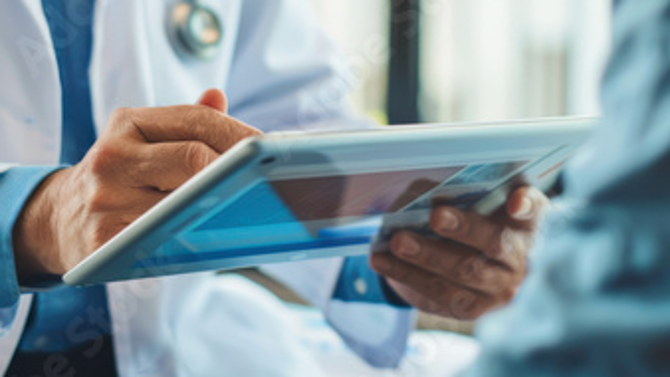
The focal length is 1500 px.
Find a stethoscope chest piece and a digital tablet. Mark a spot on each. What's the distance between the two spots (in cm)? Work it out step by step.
Stethoscope chest piece: at (197, 30), depth ~ 95.8 cm
Digital tablet: at (330, 195), depth ~ 70.8 cm
Offset across the image ~ 12.7 cm
Depth offset = 95.8 - 70.8 = 25.0 cm
Total distance = sqrt(offset across the image**2 + depth offset**2) = sqrt(12.7**2 + 25.0**2) = 28.0 cm
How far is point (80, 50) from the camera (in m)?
0.912
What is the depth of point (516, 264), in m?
0.879
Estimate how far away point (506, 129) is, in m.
0.687
